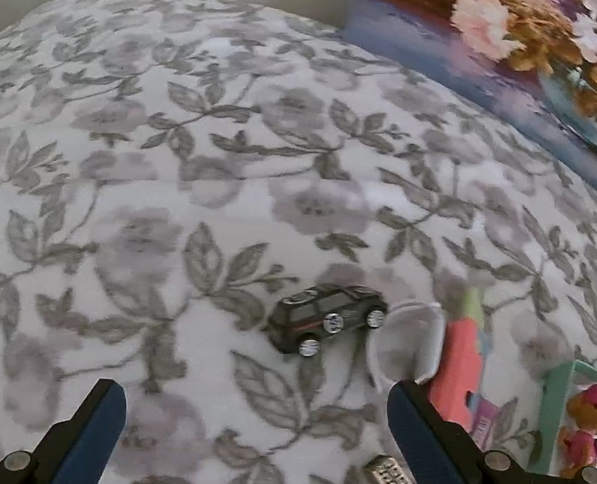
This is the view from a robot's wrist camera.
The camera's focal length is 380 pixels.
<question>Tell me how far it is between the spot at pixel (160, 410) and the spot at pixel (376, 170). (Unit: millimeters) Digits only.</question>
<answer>239</answer>
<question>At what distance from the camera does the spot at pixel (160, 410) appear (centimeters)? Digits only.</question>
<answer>18.7</answer>
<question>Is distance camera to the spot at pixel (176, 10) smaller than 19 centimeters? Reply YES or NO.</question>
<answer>NO</answer>
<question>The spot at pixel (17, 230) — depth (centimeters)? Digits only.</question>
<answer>22.8</answer>
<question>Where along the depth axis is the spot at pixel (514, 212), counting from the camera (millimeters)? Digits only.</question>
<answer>311</answer>
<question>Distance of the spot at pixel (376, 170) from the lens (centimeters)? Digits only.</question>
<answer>30.3</answer>
